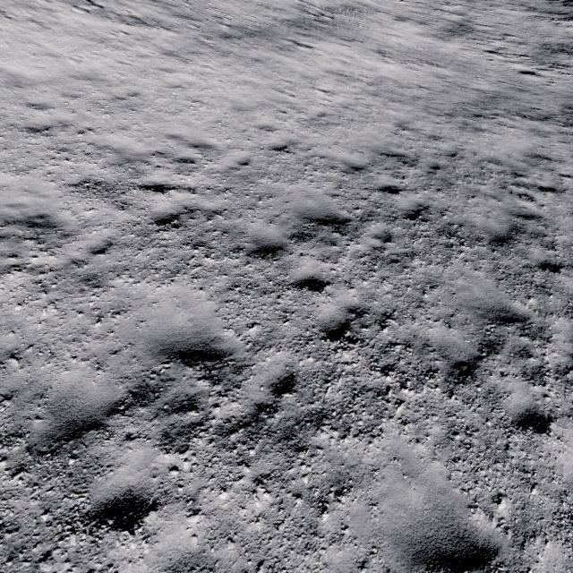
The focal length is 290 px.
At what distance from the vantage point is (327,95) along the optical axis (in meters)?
10.7

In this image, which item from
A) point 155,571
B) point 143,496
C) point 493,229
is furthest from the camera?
point 493,229

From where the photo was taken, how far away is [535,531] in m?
3.63

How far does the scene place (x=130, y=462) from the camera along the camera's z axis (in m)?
3.46

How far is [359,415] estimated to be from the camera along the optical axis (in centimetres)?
416

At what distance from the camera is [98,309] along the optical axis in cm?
457

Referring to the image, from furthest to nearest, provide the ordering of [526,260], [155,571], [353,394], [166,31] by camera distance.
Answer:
[166,31], [526,260], [353,394], [155,571]

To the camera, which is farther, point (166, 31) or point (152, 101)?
point (166, 31)

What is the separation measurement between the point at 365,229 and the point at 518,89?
15037mm

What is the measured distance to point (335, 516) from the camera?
3.43 meters

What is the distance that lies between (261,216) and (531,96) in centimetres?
1635

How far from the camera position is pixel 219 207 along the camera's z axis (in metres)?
6.39

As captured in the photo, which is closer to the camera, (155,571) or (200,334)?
(155,571)

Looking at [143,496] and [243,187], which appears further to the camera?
[243,187]

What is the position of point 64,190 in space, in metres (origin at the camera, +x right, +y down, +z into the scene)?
(-4.57, -1.97, 5.88)

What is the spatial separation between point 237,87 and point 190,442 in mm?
10662

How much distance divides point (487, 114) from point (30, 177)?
15637 mm

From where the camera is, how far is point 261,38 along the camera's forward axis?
12594 millimetres

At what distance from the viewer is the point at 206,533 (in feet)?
10.4

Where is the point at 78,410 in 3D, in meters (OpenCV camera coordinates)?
(-2.69, 1.61, 3.71)

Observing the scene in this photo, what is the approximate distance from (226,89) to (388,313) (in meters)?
9.09

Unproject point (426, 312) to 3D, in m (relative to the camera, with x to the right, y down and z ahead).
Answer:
(2.66, 0.50, 5.43)

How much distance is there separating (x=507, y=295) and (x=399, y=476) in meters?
4.46
